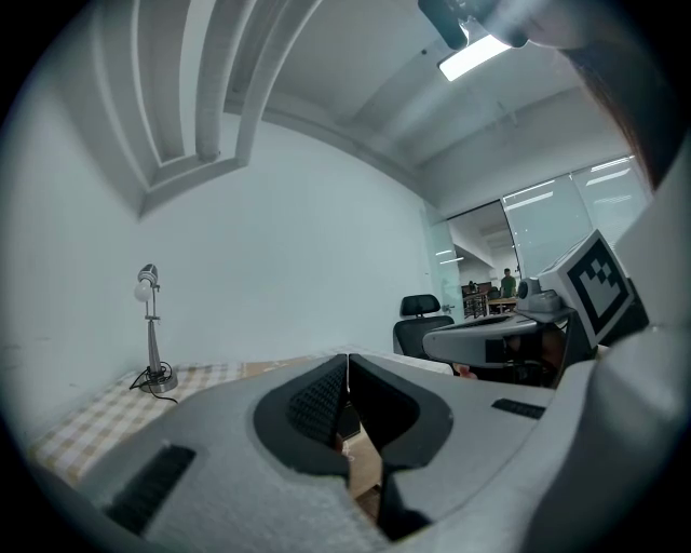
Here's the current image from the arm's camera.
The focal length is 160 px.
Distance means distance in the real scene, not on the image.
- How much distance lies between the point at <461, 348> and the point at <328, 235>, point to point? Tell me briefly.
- It comes to 102.3 cm.
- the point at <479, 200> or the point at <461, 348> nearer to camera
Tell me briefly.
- The point at <461, 348> is the nearer one.
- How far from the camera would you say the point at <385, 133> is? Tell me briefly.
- Estimated at 193.2 cm.
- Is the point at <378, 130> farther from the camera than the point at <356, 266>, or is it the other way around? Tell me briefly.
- The point at <378, 130>.
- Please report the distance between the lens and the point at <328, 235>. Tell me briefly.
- Around 106.3 cm.
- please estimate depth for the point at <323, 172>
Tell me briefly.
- Its depth is about 113.7 cm.
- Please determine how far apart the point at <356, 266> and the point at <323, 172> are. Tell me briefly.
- Around 78.0 cm.
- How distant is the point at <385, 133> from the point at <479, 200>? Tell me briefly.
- About 175.6 cm.
